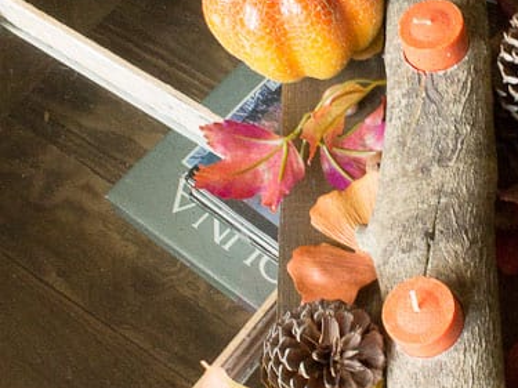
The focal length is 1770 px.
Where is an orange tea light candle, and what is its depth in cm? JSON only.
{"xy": [423, 316], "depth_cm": 84.0}
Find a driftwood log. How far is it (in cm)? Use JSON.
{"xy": [448, 198], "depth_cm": 89.1}
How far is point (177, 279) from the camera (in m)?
0.95
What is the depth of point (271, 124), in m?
0.99
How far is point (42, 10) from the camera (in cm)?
104.6
